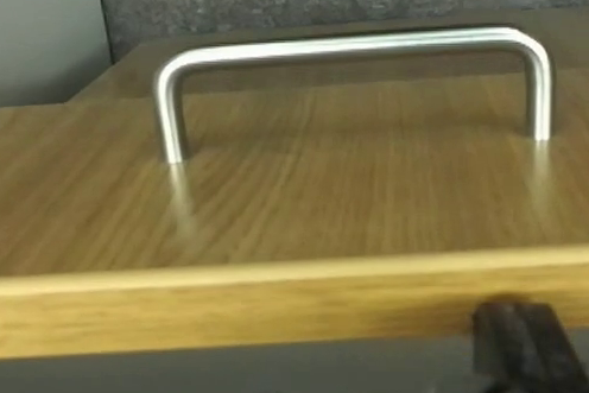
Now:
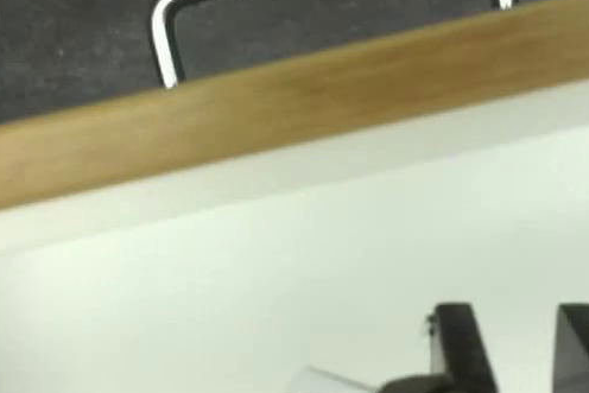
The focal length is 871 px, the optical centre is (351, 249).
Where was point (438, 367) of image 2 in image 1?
on the gripper
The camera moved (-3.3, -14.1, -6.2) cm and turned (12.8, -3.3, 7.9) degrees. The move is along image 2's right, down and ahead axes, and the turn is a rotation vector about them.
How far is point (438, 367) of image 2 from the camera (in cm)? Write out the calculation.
Same point in image 1: it moves with the camera, so can't triangulate
Depth by eye ≈ 14.9 cm
